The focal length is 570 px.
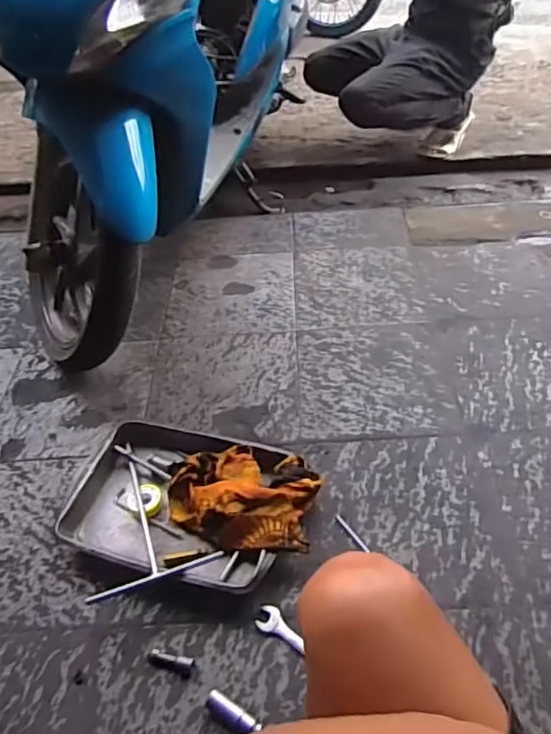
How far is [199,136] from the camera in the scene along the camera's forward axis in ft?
3.739

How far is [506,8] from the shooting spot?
150.1 centimetres

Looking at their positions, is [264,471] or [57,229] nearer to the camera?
[264,471]

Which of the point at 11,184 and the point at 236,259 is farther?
the point at 11,184

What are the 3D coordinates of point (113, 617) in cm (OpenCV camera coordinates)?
(-23.2, 36.0, 86.0)

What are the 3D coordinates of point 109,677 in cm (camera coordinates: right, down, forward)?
(-22.2, 41.6, 80.6)

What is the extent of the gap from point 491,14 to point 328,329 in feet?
3.397

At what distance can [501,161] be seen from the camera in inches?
67.71

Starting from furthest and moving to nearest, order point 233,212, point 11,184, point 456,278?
point 11,184, point 233,212, point 456,278

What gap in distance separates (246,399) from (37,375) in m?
0.447

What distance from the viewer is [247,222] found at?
1.544 metres

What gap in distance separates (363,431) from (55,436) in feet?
1.872

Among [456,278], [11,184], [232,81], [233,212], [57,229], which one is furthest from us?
[11,184]

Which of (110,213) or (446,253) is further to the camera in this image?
(446,253)

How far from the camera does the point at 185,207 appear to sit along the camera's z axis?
4.055 feet

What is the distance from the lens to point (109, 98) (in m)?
0.913

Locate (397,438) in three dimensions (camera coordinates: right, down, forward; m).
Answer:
(0.219, 0.127, 1.026)

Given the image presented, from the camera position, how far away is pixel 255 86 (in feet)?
4.914

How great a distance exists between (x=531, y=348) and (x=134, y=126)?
0.861 m

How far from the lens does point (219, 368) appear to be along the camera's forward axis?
1.174 meters

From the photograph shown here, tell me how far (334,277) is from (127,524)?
0.705 meters

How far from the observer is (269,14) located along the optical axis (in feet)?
4.897

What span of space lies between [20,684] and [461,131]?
5.686ft
